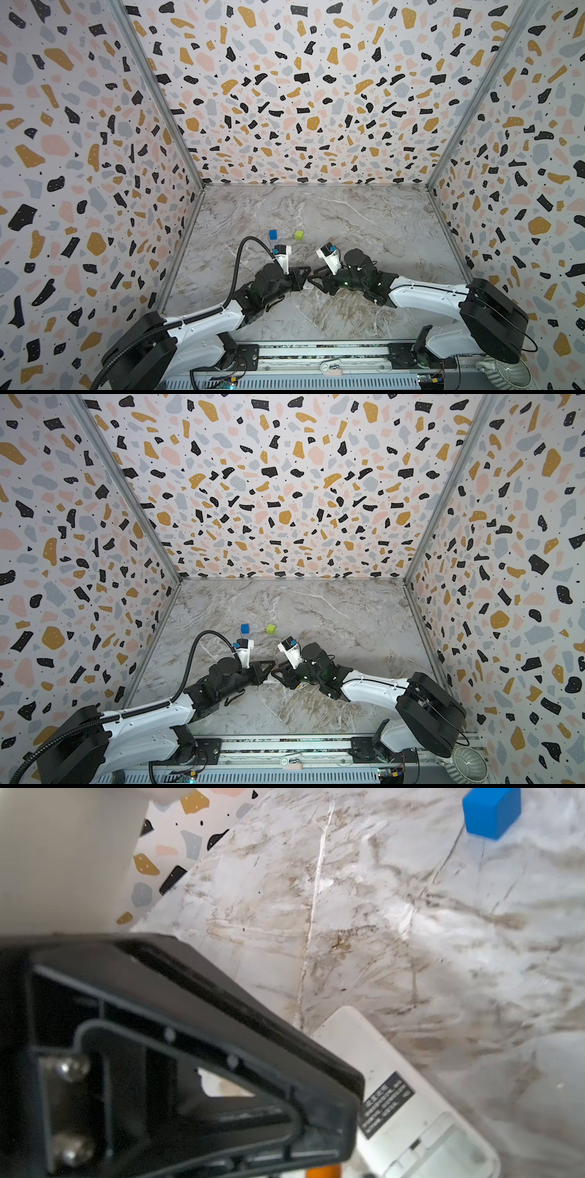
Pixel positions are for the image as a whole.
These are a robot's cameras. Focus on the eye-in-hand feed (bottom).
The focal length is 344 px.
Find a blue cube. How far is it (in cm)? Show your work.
Pixel: (492, 805)
Opposite edges: (462, 807), (521, 807)
Apparent size = 521 - 462 = 59 px
Real size ≈ 4.4 cm
Distance from the camera = focal length × real size / apparent size = 344 × 4.4 / 59 = 25.7 cm
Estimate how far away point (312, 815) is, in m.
0.425
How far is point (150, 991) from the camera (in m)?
0.081
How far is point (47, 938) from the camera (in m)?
0.082
